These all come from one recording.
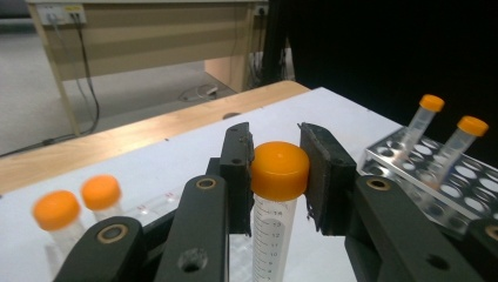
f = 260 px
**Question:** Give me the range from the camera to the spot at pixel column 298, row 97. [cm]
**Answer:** 55.8

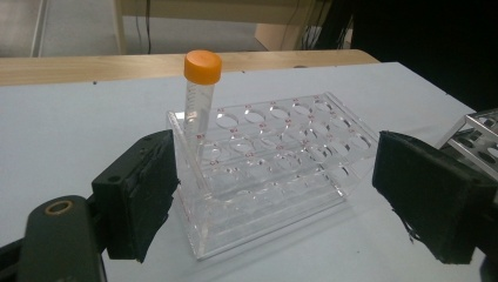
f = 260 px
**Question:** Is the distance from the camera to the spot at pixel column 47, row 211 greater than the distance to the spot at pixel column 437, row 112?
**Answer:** nope

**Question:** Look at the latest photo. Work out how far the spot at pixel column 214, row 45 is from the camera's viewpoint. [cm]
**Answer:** 205.4

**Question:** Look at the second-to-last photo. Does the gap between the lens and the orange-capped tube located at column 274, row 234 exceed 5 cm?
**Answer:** yep

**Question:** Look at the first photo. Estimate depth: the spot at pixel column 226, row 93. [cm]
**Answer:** 206.9

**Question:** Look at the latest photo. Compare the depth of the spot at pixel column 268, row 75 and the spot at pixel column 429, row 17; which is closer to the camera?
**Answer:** spot at pixel column 268, row 75

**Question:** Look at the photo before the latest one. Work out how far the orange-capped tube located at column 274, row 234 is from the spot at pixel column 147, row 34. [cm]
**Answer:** 153.9

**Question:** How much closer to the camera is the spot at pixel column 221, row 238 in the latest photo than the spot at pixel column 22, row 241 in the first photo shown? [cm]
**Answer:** 5.1

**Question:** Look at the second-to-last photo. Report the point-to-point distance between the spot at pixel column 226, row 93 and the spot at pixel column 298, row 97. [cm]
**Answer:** 156.6

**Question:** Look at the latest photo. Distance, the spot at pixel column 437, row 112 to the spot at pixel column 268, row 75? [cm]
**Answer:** 29.9

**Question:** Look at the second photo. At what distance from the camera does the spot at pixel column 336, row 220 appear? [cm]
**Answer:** 23.0

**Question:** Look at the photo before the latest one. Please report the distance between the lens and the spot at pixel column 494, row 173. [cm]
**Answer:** 28.2

